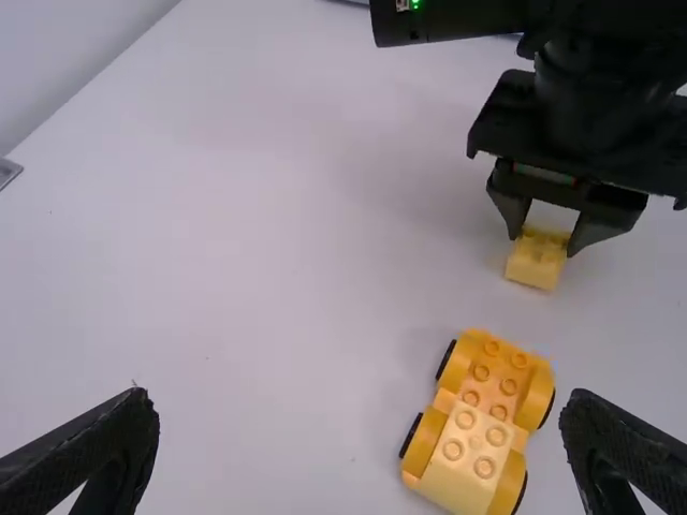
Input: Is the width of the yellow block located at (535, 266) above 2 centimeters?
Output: Yes.
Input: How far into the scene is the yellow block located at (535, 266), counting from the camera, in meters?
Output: It's about 0.27 meters away.
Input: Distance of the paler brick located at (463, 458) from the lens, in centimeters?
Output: Depth: 20 centimeters.
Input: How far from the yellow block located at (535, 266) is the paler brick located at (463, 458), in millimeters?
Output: Looks like 131 millimeters.
